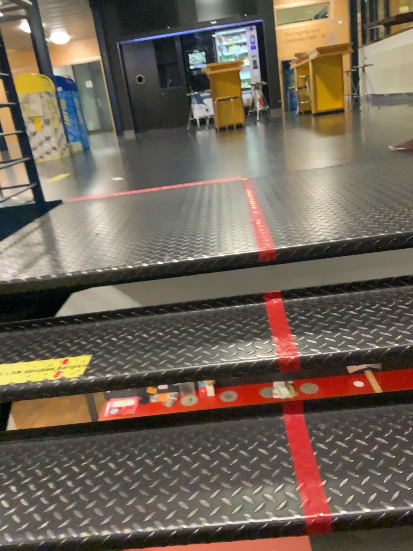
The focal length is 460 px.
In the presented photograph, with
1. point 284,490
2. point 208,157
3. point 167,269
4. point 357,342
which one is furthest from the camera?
point 208,157

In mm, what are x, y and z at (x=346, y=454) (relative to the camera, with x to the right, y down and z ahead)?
(304, 398, 987)

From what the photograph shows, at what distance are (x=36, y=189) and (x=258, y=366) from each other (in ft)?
6.38

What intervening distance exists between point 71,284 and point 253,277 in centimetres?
114

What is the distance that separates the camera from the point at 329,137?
3525 mm

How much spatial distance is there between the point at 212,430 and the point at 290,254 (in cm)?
52

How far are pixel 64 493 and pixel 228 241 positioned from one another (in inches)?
32.0

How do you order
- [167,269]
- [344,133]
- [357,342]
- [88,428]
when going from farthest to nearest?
1. [344,133]
2. [167,269]
3. [88,428]
4. [357,342]

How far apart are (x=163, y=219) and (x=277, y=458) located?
1.04m

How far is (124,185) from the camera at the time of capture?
2641 mm

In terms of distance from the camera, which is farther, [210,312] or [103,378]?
[210,312]

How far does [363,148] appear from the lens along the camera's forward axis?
290 centimetres

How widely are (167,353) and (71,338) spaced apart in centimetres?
32

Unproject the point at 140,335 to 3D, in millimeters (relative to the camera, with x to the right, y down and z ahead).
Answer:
(-182, 184, 1269)

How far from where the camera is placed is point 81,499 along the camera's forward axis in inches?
38.3

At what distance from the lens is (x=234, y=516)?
0.88m

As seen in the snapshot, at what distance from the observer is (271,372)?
1100mm

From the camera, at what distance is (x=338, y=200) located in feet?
5.61

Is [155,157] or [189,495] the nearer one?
[189,495]

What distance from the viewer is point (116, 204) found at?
2.17 meters

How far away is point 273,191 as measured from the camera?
1.97 m

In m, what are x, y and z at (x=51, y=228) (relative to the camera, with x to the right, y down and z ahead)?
(-0.63, -0.17, 1.88)

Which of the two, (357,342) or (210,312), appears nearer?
(357,342)
